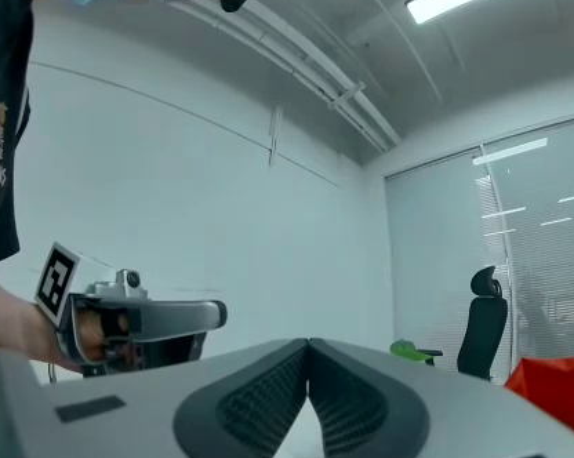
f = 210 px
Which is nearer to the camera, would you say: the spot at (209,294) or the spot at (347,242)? The spot at (209,294).
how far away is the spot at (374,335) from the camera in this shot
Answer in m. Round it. Roughly 1.9 m.
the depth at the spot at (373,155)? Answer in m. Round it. Roughly 2.5 m.
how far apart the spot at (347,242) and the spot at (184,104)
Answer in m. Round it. Roughly 1.8 m.
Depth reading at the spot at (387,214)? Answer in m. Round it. Roughly 2.1 m.
